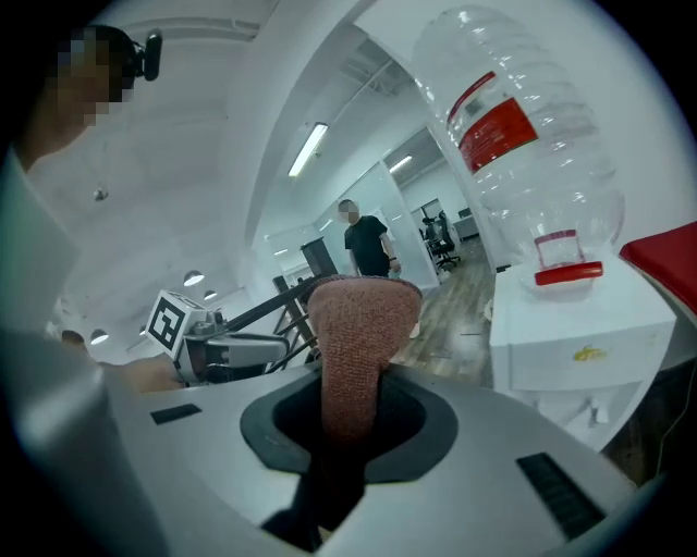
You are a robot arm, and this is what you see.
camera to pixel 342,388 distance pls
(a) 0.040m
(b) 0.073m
b
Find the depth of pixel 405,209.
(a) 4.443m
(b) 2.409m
b
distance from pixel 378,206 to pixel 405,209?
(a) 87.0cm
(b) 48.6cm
b
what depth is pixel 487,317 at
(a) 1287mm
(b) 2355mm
a
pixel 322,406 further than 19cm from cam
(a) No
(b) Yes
a
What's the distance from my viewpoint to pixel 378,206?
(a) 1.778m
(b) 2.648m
b
